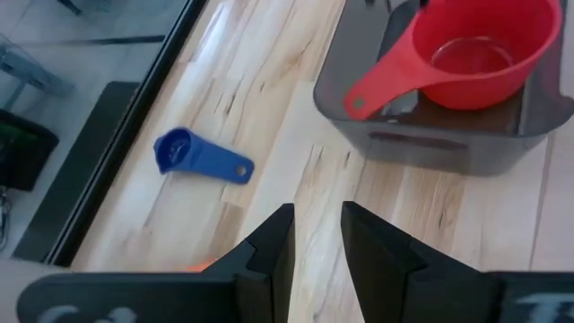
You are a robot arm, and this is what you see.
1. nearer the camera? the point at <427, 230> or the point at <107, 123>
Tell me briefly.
Pretty sure it's the point at <427, 230>.
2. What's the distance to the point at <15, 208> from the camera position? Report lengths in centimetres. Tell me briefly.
I'd say 212.6 cm.
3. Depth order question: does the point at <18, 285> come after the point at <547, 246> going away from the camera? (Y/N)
Y
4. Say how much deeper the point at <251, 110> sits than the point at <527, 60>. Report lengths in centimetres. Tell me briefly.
I'd say 16.9 cm.
